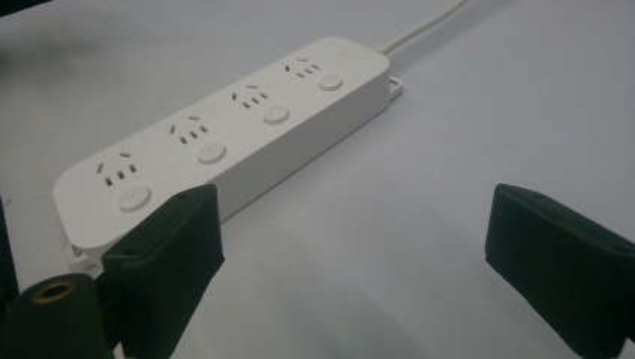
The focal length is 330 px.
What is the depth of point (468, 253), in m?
0.153
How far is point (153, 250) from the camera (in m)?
0.064
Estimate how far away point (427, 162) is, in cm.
19.3
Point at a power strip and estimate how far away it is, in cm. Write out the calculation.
Pixel: (234, 142)
Opposite edges: (68, 233), (388, 70)
Size in pixels = √((388 - 68)² + (233 - 70)²) = 359 px
Physical size ≈ 19.3 cm
Distance = focal length × physical size / size in pixels = 330 × 19.3 / 359 = 17.7 cm
